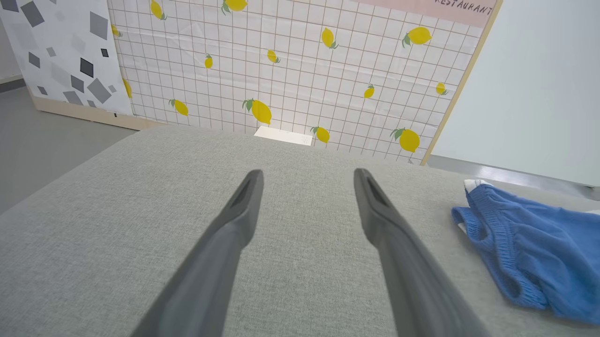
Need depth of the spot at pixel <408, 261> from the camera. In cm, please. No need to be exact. 6 cm
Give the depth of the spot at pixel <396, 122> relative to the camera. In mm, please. 852 mm
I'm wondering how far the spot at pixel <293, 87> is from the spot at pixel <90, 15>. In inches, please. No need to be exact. 30 in
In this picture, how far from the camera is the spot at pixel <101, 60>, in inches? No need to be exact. 34 in
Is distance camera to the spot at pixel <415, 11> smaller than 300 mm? no
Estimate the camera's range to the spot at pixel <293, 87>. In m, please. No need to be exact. 0.83 m
